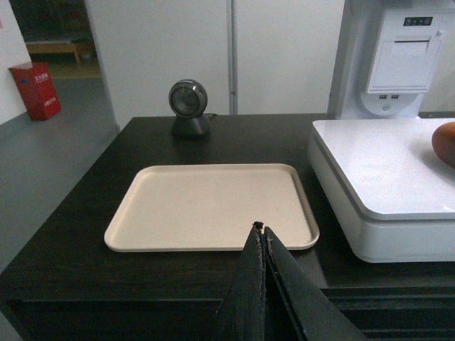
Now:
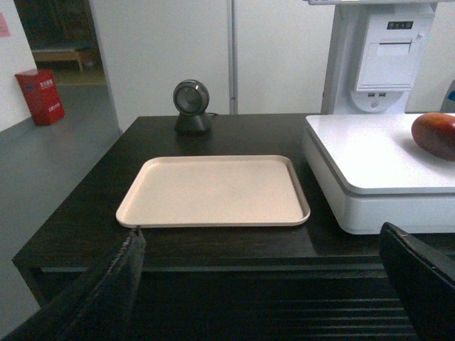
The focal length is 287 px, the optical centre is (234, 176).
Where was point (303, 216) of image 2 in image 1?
[312, 238]
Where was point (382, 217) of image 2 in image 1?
[403, 245]
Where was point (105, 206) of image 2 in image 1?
[94, 224]
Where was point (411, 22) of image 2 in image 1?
[430, 18]
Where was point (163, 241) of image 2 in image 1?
[156, 268]
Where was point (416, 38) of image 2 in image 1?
[435, 36]
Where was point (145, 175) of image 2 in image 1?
[138, 187]
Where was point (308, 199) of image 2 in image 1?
[316, 216]
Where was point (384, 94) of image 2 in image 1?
[397, 96]
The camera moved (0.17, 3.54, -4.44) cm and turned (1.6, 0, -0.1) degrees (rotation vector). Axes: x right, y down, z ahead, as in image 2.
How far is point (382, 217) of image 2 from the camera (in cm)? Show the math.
In image 1: (403, 245)
Lens distortion: small
With the camera's turn undone = (403, 245) rotated by (-1.6, 0, 0.1) degrees = (404, 254)
Parallax in y = 254 - 217 = 37 px
Pixels from centre = 254 - 176 = 78 px
Depth = (focal length × move down - pixels from centre × move ahead) / parallax = (287 × 3.54 - 78 × (-4.44)) / 37 = (1015.98 - (-346.32)) / 37 = 1362.3 / 37 = 36.8 cm
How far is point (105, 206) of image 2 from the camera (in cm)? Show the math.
In image 1: (94, 224)
Lens distortion: small
With the camera's turn undone = (94, 224) rotated by (-1.6, 0, 0.1) degrees = (93, 232)
Parallax in y = 232 - 206 = 26 px
Pixels from centre = 232 - 176 = 56 px
Depth = (focal length × move down - pixels from centre × move ahead) / parallax = (287 × 3.54 - 56 × (-4.44)) / 26 = (1015.98 - (-248.64)) / 26 = 1264.62 / 26 = 48.6 cm
